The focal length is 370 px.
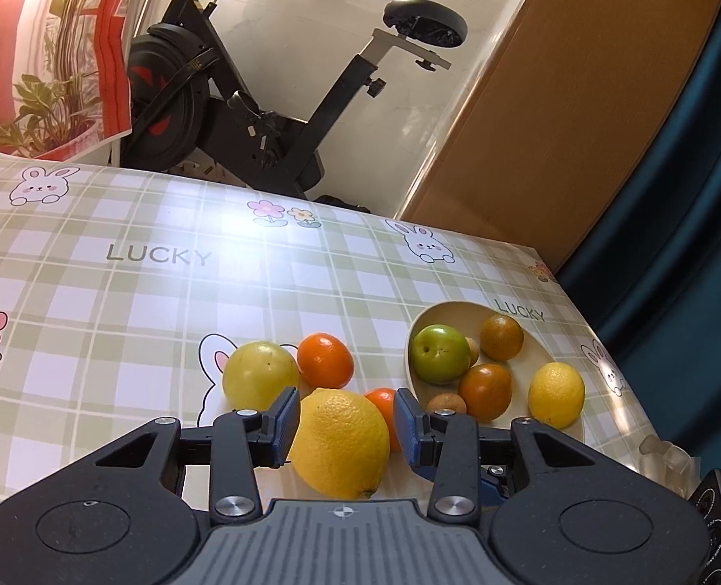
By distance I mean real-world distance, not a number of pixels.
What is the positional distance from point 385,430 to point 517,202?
55.7 cm

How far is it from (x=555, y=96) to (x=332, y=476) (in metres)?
0.621

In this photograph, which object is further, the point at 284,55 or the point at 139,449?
the point at 284,55

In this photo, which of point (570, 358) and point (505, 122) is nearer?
point (570, 358)

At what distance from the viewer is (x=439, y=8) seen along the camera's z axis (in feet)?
1.991

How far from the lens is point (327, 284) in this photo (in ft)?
1.115

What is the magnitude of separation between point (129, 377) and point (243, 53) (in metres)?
1.295

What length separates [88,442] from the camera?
0.512ft

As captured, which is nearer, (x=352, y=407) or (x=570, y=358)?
(x=352, y=407)

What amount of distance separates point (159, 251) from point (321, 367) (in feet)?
0.570

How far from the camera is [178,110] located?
3.034ft

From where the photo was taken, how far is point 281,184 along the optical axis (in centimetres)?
104.0

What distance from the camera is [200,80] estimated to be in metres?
0.872

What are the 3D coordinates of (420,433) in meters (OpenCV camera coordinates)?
(0.018, 0.042, 0.106)

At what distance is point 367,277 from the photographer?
37.0cm

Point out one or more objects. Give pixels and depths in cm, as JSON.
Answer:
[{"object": "yellow-green apple", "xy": [260, 375], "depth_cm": 19.6}, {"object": "green checked tablecloth", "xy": [103, 291], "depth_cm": 23.1}]

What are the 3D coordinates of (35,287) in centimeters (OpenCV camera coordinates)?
(-24.3, -0.7, 20.1)

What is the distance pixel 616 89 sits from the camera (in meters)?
0.447
